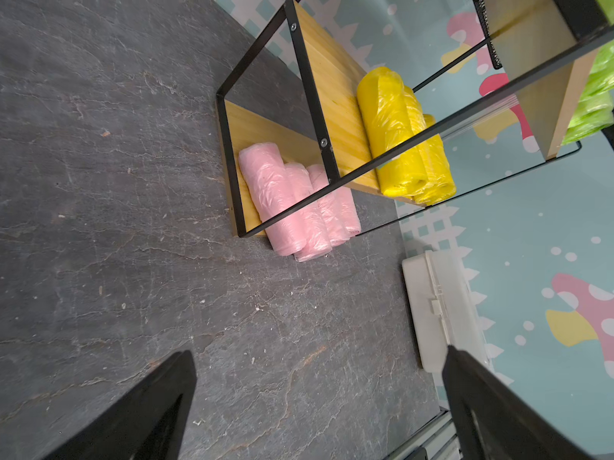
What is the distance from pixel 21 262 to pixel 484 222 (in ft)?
2.831

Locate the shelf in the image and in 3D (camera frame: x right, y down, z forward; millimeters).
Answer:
(336, 92), at (32, -141, 276)

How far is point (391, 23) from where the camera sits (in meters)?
0.538

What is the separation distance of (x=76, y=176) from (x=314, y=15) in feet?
1.681

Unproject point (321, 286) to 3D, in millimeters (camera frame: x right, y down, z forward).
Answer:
(26, 88, 434)

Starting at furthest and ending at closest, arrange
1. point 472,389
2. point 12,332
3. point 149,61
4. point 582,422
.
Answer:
1. point 582,422
2. point 149,61
3. point 12,332
4. point 472,389

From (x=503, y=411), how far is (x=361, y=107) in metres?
0.298

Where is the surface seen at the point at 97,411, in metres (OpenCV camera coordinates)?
(-0.158, 0.128, 0.203)

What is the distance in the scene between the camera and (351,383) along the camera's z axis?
41.6cm

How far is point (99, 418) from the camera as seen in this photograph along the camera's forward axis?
6.9 cm

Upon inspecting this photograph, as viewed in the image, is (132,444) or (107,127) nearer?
(132,444)

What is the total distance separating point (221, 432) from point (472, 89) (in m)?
0.905

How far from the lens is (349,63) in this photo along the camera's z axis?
33.7 cm

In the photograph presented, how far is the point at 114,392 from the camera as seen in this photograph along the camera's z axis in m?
0.212

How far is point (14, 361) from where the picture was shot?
18.2 cm

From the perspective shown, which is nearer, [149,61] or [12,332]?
[12,332]

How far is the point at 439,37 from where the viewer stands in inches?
22.40

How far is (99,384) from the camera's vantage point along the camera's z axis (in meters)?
0.208
